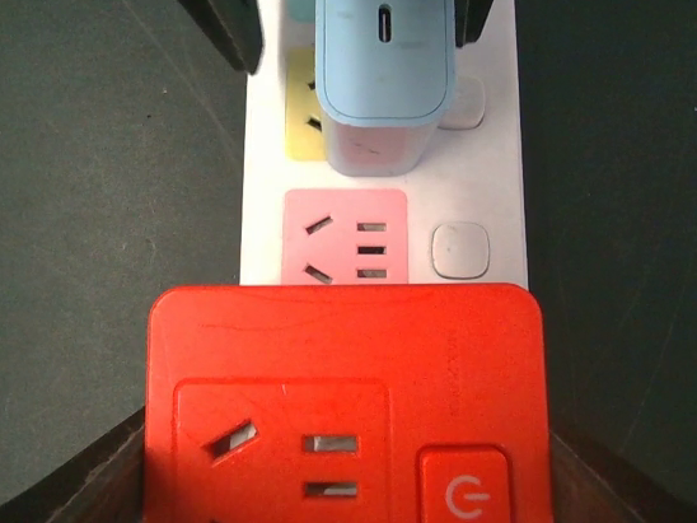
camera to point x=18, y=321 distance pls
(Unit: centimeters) around 16.2 cm
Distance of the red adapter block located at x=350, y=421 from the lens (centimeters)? around 7.1 cm
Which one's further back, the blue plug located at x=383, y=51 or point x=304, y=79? point x=304, y=79
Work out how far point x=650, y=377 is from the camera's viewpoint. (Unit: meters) around 0.158 m
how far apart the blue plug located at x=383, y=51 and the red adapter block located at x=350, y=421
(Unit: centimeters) around 6.7 cm
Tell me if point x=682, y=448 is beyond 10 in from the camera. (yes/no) no
